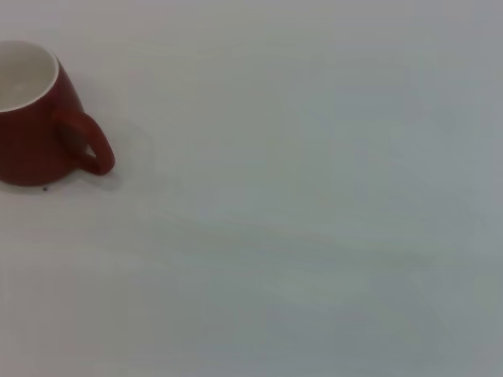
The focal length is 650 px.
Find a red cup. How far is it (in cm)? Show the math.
Position in the image: (41, 129)
Opposite edges: (52, 53), (52, 181)
Span in the image = 181 − 53 = 128 px
Real span ≈ 10.2 cm
Distance = focal length × real span ÷ span in the image = 650 × 10.2 ÷ 128 = 51.8 cm
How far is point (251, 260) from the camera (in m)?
0.53
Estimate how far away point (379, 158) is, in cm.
59.5
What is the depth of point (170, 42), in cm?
65.1
